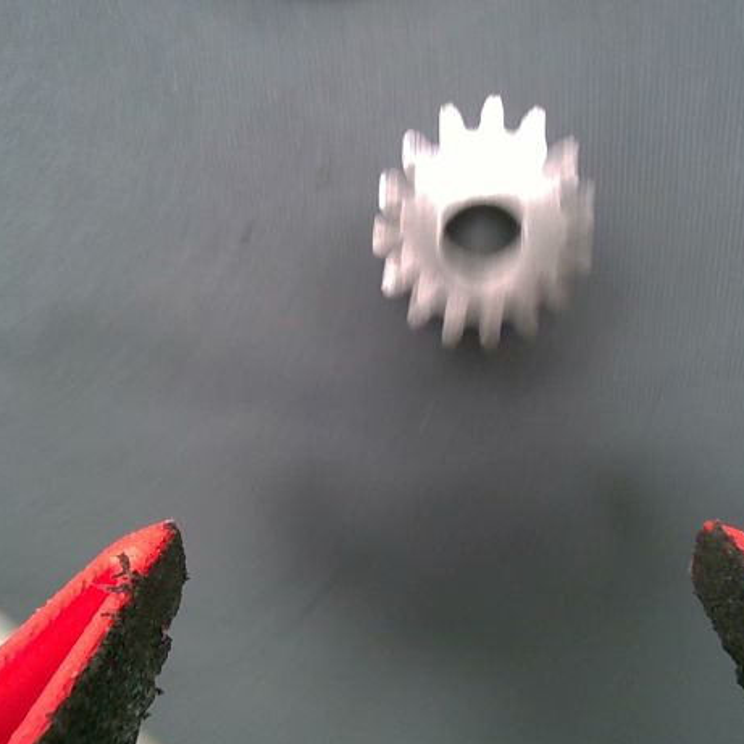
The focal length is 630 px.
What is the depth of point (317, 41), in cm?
12.7
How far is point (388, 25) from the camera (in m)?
0.125
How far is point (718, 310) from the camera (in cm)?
14.1
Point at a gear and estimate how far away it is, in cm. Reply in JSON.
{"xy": [483, 168], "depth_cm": 11.6}
